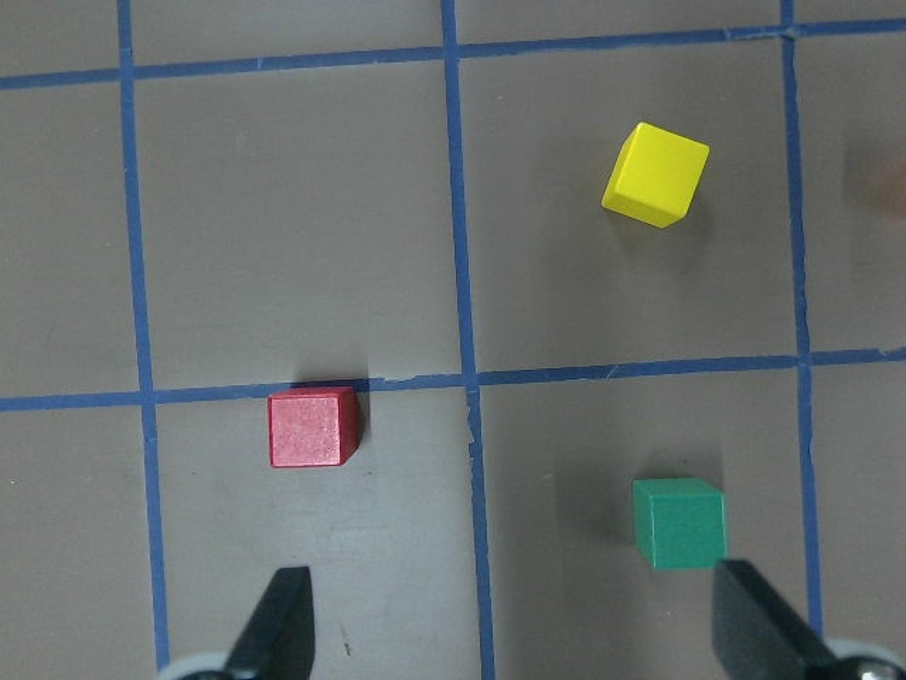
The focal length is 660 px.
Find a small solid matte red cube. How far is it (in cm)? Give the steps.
Pixel: (313, 421)
Edges: (268, 429), (358, 425)
Apparent span = √((358 − 268)² + (429 − 425)²) = 90 px
True span ≈ 6.4 cm
Distance = focal length × true span / apparent span = 660 × 6.4 / 90 = 46.9 cm
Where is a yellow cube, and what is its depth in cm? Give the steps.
Pixel: (658, 166)
Edges: (640, 219), (671, 132)
Apparent span = √((671 − 640)² + (219 − 132)²) = 92 px
True span ≈ 6.0 cm
Distance = focal length × true span / apparent span = 660 × 6.0 / 92 = 43.0 cm
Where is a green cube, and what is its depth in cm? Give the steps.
Pixel: (681, 524)
Edges: (678, 479), (682, 568)
Apparent span = √((682 − 678)² + (568 − 479)²) = 89 px
True span ≈ 5.9 cm
Distance = focal length × true span / apparent span = 660 × 5.9 / 89 = 43.8 cm
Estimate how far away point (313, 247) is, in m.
0.482
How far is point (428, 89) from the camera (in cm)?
47.8
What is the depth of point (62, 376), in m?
0.487
